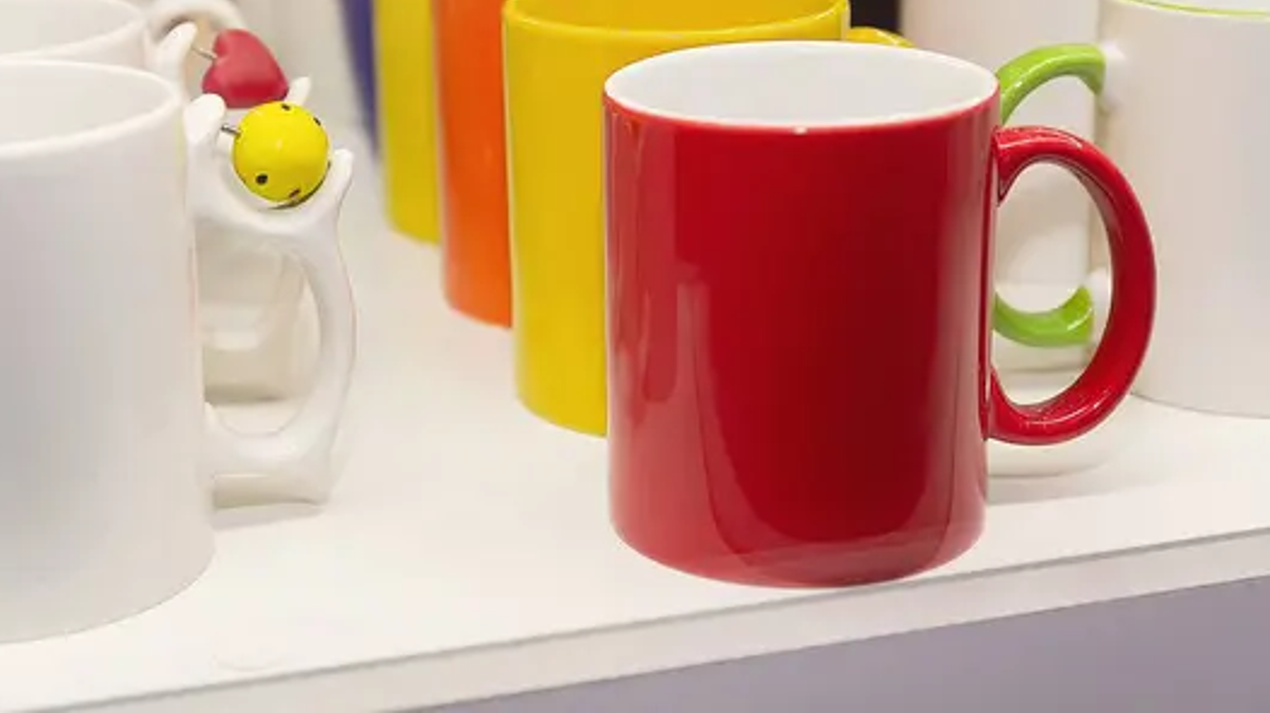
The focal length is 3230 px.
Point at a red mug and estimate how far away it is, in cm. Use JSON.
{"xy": [827, 307], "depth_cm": 70.7}
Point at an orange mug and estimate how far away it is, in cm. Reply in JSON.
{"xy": [483, 80], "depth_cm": 87.2}
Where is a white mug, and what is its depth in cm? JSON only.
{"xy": [1013, 15], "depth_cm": 87.3}
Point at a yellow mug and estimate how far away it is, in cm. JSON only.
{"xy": [572, 140], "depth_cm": 79.8}
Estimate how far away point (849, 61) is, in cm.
76.6
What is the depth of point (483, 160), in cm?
87.6
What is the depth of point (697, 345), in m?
0.72
